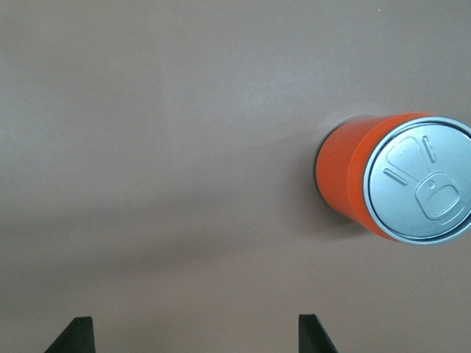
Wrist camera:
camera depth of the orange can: 440 millimeters
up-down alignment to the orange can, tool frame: up 51 millimeters
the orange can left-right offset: right 253 millimeters
